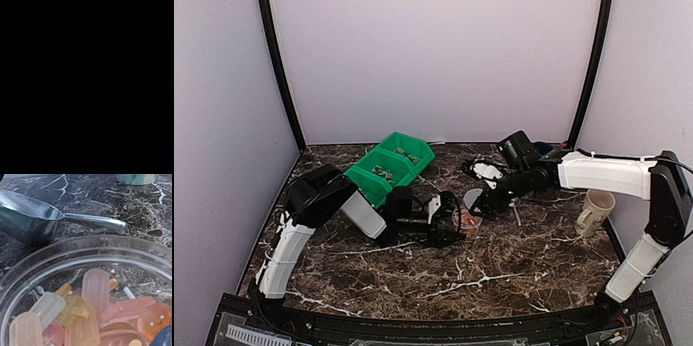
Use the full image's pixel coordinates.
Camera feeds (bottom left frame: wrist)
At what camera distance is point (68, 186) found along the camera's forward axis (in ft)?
1.37

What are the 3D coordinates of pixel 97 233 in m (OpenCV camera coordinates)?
(0.013, -0.028, 0.253)

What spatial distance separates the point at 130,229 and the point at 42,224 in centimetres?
10.0

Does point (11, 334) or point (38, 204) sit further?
point (38, 204)

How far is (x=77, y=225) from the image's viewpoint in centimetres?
27.3

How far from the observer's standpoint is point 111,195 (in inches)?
13.97

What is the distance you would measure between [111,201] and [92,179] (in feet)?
0.46

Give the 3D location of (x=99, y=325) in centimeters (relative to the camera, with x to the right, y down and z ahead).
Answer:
(0.5, 2.7, 9.6)

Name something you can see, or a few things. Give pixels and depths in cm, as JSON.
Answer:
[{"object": "candies", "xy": [98, 327], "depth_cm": 9.5}, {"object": "metal scoop", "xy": [18, 217], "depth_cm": 20.9}]

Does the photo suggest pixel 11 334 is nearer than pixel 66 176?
Yes

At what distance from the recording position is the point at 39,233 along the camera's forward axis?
0.22 m

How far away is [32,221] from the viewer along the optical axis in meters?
0.21

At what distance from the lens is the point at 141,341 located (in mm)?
87

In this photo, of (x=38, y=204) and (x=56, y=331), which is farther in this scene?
(x=38, y=204)

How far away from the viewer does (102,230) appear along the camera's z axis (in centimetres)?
25.9

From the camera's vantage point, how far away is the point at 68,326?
96mm

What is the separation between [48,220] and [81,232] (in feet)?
0.18

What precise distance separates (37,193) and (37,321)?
336mm
